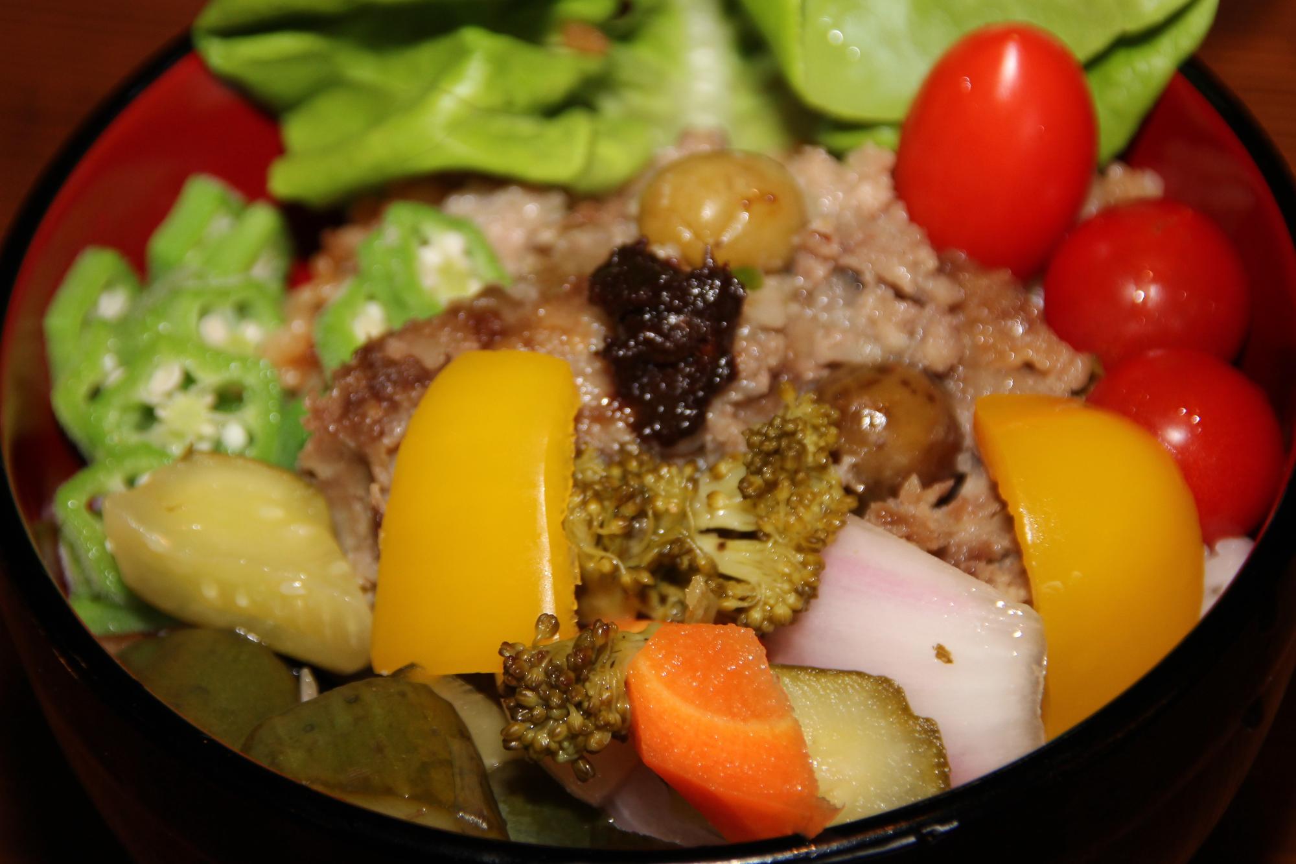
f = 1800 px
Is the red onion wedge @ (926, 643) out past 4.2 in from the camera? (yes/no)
yes
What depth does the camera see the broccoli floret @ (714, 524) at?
20.6 cm
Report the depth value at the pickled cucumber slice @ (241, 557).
21.8 cm
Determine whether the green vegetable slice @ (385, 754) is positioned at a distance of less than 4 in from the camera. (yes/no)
no
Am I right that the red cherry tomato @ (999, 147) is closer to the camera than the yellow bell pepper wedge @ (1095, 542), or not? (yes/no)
no
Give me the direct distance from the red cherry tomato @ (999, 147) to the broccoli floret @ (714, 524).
6.8 cm
